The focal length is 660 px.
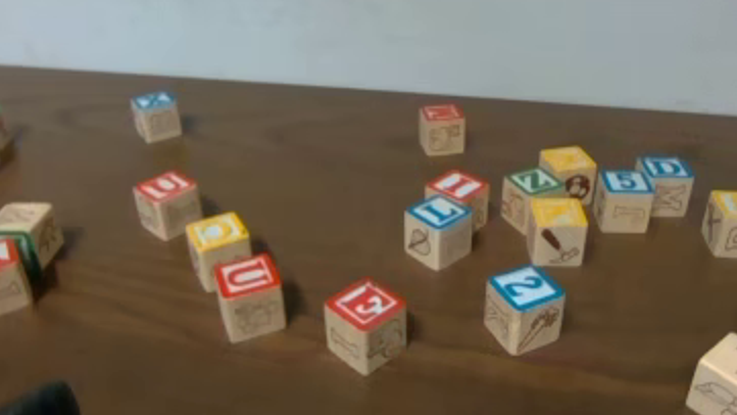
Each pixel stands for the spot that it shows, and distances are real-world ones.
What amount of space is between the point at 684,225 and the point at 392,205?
19.5 centimetres

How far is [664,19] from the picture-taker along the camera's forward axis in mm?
536

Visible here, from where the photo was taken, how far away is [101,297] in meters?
0.388

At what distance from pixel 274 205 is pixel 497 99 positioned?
0.255 m

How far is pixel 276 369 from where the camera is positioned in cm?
33.5

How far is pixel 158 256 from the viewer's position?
1.372 ft

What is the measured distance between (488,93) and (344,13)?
15.1cm

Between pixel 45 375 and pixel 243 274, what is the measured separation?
0.352 ft

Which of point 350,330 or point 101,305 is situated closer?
point 350,330

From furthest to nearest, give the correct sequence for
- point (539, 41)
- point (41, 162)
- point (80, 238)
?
point (539, 41)
point (41, 162)
point (80, 238)

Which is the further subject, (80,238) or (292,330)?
(80,238)

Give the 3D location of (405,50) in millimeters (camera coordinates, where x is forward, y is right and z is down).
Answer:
(607, 35, -145)

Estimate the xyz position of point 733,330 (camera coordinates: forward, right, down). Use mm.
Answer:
(344, 196, 66)

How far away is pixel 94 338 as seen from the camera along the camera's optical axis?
1.180ft

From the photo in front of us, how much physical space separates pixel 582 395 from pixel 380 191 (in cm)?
21.5

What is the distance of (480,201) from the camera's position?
419 mm

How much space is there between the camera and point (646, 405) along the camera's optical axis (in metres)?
0.304

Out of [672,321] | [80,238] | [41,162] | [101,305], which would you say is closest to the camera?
[672,321]

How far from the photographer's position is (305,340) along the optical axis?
351 mm

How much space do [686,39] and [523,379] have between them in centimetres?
36.8

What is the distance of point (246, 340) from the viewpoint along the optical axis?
1.158 feet

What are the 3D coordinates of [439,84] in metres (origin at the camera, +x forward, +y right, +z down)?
(0.615, 0.068, -0.114)

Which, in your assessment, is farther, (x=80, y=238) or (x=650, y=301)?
(x=80, y=238)
